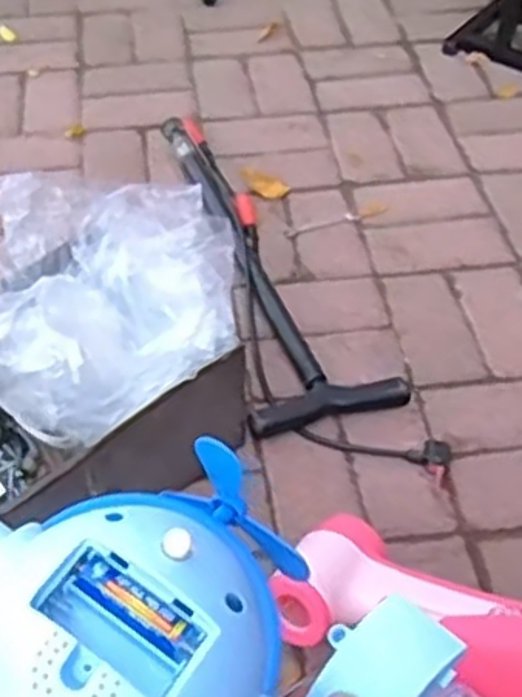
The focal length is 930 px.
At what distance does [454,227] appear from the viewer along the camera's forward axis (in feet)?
4.416

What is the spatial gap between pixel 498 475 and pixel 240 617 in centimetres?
77.2

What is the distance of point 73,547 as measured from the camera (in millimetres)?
360

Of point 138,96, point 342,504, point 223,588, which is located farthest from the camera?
point 138,96

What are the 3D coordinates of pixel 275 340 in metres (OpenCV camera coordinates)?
(0.016, -0.010, 1.176)

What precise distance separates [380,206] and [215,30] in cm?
54.4

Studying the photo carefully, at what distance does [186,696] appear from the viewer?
33.3 cm

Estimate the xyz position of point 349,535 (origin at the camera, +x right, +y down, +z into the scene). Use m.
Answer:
(0.085, 0.183, 0.927)

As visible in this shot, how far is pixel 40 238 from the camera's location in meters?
1.023

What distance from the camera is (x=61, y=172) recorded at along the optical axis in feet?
4.635

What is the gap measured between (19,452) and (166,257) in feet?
0.925

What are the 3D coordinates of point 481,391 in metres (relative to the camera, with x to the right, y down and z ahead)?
(0.262, 0.052, 1.156)

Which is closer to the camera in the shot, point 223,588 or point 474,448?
point 223,588

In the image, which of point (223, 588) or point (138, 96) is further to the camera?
point (138, 96)

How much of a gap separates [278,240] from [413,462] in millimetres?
399

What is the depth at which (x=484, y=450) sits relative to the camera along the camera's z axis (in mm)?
1106

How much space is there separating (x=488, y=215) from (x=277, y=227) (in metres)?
0.303

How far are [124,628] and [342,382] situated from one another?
2.665 feet

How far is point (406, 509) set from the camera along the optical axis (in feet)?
3.450

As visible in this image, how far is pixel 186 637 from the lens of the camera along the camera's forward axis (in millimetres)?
351

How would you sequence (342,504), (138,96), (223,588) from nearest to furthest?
(223,588) → (342,504) → (138,96)

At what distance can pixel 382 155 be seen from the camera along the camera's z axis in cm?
145.1

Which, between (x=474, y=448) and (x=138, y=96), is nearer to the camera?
(x=474, y=448)
